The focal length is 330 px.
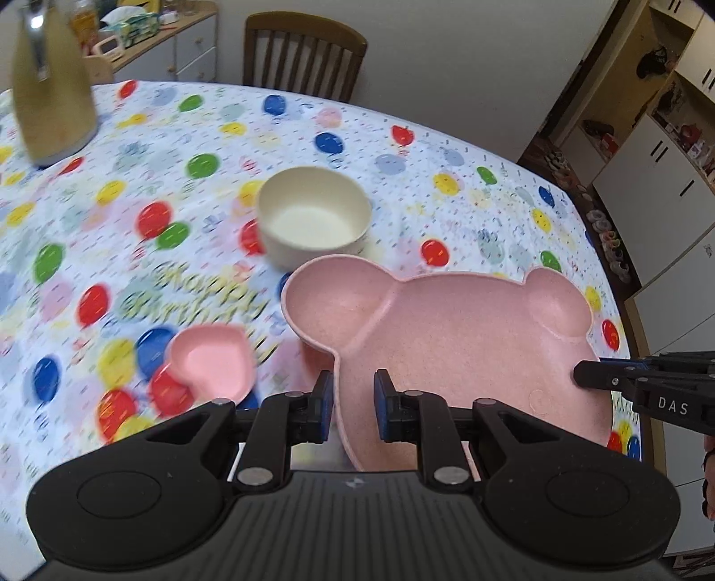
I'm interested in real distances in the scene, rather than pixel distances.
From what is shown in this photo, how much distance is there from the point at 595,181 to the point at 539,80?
1.65 m

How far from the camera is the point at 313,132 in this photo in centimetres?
45.1

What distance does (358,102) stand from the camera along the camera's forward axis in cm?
109.9

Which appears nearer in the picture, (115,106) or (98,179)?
(98,179)

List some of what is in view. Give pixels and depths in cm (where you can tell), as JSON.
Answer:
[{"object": "wooden chair", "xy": [304, 54], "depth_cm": 92.1}, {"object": "beige jug", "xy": [49, 90]}, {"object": "pink bear-shaped plate", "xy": [452, 344], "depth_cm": 20.0}, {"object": "balloon-print cloth", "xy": [134, 224], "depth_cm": 30.5}, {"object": "small pink heart-shaped dish", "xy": [212, 360], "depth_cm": 25.9}, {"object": "cream bowl", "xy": [313, 224], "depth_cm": 36.0}]

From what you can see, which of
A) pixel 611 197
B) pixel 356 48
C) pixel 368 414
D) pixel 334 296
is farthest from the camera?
pixel 611 197

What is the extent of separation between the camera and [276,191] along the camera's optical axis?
32.4cm

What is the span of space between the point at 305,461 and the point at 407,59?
120.2 centimetres

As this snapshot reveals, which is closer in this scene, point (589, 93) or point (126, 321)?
point (126, 321)

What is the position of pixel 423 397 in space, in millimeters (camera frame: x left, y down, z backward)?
(-22, 32, -102)

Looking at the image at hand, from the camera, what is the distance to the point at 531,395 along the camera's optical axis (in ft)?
0.62

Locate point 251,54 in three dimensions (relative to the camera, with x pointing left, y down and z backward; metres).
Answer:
(0.360, -0.865, -0.917)

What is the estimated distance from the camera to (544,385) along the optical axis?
0.19m

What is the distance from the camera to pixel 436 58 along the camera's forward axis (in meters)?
0.91

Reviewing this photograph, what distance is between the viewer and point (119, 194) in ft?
1.05

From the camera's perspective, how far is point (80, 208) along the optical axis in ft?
0.97

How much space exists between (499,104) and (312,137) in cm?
98.4
